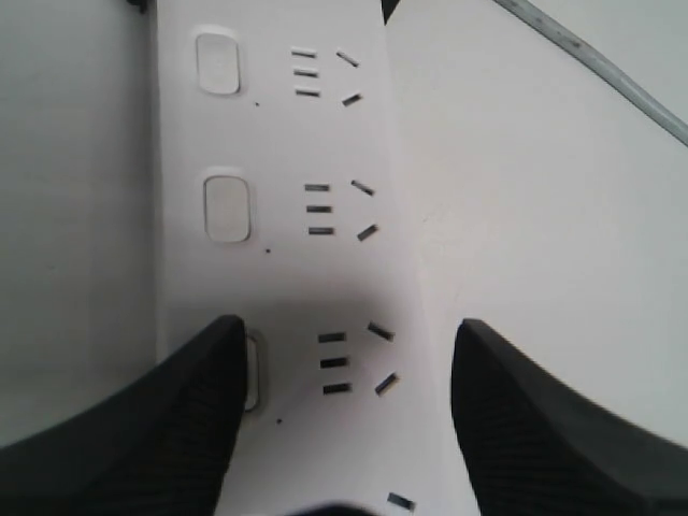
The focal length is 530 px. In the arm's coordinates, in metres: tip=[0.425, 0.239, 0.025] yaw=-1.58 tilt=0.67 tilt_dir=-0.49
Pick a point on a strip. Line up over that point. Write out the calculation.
Strip: pixel (312, 269)
Spot straight below the gripper: (318, 381)
Gap right in the picture ≈ -0.002 m
Gap up in the picture ≈ 0.029 m
Picture right, in the arm's axes = (cos(yaw), sin(yaw)) = (cos(-1.58), sin(-1.58)) = (-0.009, -1.000)
Picture up, in the arm's axes = (-sin(yaw), cos(yaw)) = (1.000, -0.009)
Move = gap right × picture right + gap up × picture up = -0.002 × (-0.009, -1.000) + 0.029 × (1.000, -0.009) = (0.029, 0.002) m
New position = tip + move = (0.425, 0.239) + (0.029, 0.002) = (0.454, 0.241) m
Length of the move = √(0.029² + 0.002²) = 0.029 m
Already lined up (within 0.02 m)? 0.029 ≥ 0.02, so no
